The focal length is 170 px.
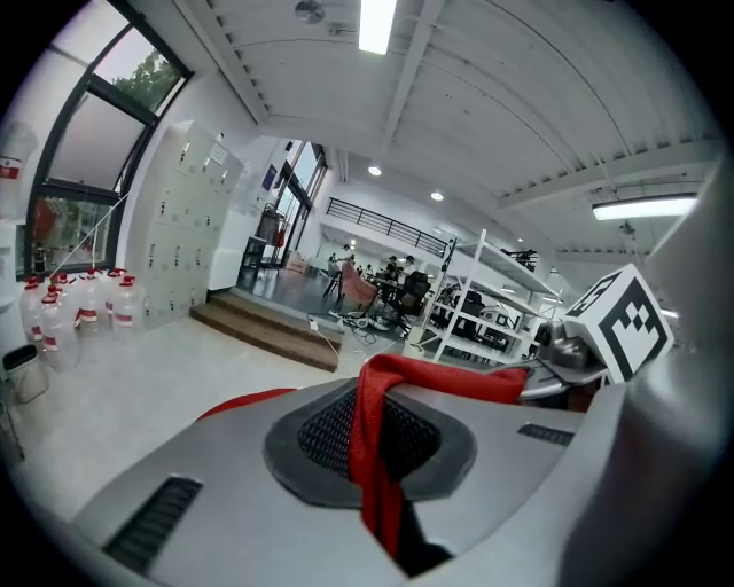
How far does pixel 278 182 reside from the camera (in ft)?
11.31

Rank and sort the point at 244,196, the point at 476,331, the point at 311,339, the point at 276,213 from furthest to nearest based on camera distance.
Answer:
the point at 276,213 → the point at 476,331 → the point at 244,196 → the point at 311,339

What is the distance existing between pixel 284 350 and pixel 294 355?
108 millimetres

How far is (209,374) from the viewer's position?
0.99 meters

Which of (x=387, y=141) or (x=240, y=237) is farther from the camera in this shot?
(x=240, y=237)

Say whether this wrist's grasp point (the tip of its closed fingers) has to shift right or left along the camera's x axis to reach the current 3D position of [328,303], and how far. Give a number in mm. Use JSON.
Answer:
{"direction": "left", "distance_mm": 593}

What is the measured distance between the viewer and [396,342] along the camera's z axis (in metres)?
2.35

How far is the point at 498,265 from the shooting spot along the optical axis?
2054 millimetres

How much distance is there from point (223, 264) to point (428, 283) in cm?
319.1

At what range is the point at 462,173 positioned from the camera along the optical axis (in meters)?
1.92

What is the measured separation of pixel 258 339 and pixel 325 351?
0.71m

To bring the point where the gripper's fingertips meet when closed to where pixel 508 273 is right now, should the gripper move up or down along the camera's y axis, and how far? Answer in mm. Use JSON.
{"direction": "up", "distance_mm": 405}

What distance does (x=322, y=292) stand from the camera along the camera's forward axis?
149.22 inches

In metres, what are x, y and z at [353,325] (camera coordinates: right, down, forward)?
(-0.091, 0.398, 2.375)

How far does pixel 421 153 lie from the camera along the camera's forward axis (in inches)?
73.83

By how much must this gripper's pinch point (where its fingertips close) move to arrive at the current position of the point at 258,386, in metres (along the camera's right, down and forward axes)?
(-0.789, 0.644, 1.021)

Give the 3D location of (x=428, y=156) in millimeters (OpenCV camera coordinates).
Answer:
(926, -1912, 1888)

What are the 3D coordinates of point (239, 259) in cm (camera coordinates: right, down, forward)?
(-167.4, -51.0, 208.4)

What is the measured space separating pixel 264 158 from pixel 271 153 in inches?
8.44

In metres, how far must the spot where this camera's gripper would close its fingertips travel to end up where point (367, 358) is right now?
2.17

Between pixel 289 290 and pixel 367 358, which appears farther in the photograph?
pixel 289 290

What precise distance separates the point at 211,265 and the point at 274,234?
187.3 cm

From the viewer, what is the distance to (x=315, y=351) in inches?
69.70

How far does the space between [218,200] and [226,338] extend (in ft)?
4.80

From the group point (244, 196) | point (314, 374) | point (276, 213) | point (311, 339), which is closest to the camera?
point (314, 374)

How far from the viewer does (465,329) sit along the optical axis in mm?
2581
